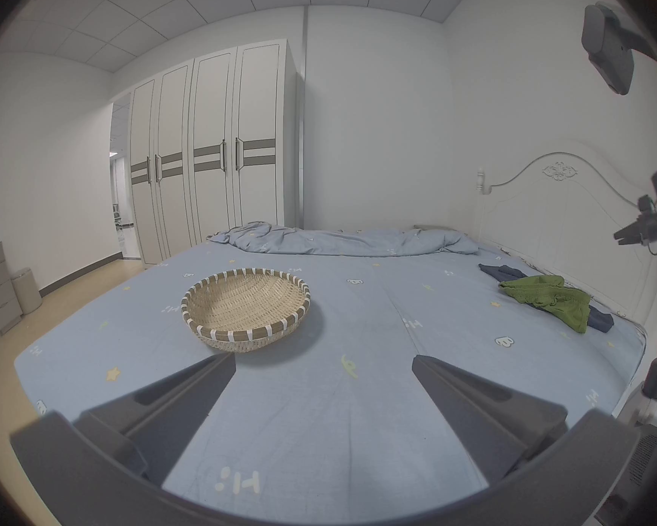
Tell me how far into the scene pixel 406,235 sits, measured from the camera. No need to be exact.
104 cm.
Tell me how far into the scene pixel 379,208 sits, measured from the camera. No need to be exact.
186 cm.
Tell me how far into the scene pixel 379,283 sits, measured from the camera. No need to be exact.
63 cm.
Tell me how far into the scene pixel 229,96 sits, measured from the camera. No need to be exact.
105 cm.
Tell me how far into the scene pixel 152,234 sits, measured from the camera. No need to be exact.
141 cm.
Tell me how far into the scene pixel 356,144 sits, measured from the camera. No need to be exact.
166 cm.
